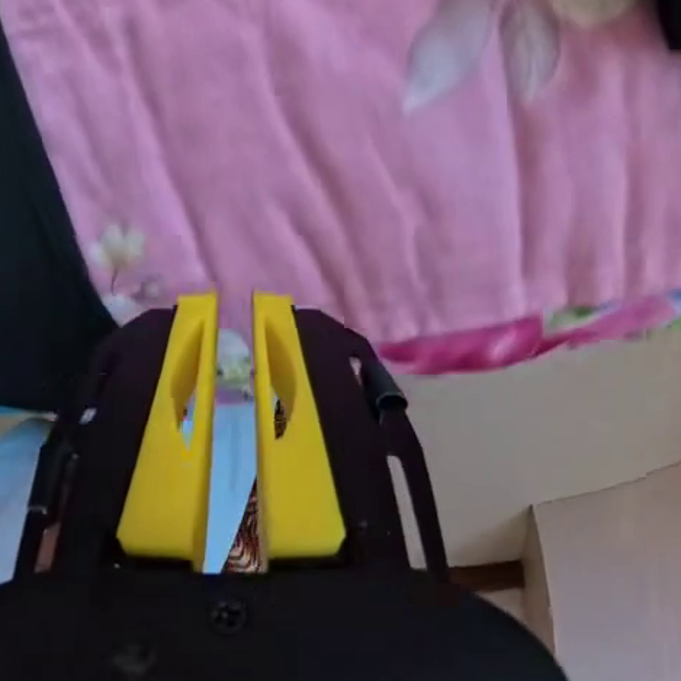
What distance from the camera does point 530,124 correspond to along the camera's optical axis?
0.522 feet

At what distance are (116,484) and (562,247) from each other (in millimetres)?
205

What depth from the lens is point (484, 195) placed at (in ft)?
0.58

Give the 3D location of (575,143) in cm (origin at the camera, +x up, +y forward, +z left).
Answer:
(8.3, 15.9, -11.1)

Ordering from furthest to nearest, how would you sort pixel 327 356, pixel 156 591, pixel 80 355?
pixel 80 355, pixel 327 356, pixel 156 591

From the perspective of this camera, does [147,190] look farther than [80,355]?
No

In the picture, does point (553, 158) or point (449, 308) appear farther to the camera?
point (449, 308)

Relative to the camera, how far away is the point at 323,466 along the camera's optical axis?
2.94 inches

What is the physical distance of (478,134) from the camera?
0.537ft

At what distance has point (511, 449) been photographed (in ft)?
2.88

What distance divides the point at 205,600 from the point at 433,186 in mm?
175

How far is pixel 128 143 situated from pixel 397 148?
140 millimetres

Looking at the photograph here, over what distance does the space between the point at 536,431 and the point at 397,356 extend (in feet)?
2.45

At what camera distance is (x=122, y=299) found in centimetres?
22.8

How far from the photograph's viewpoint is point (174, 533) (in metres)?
0.06

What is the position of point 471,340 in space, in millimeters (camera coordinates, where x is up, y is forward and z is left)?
(-1, 228, -74)

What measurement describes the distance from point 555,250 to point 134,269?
0.23 metres

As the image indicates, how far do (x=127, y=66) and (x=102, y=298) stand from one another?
14.4 cm

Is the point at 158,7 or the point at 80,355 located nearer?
the point at 158,7

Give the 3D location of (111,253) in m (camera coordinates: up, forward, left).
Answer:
(0.051, 0.212, 0.135)

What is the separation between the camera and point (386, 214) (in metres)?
0.18

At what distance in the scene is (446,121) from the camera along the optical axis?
0.16 meters

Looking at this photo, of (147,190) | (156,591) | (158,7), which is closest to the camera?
(156,591)
